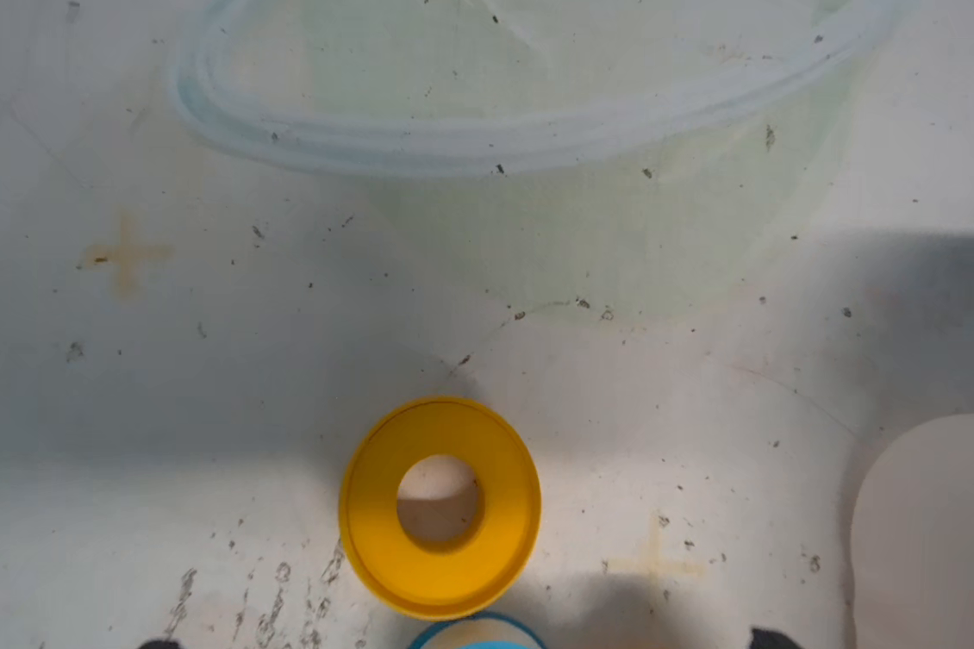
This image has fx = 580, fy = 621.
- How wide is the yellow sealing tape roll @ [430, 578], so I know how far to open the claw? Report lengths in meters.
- 0.056 m.
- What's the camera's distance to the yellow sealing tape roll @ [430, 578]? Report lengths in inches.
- 6.3 in.
